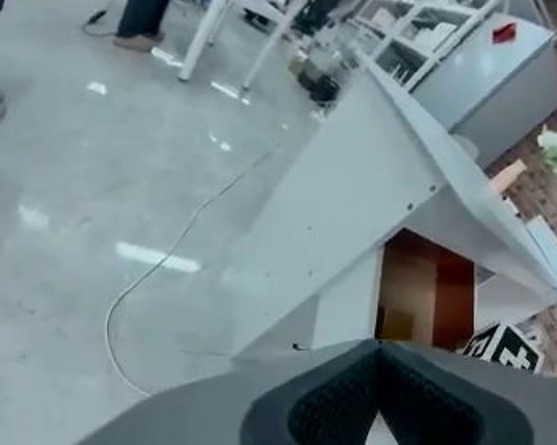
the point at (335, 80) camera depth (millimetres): 2363
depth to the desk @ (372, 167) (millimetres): 326
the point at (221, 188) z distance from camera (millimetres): 1076
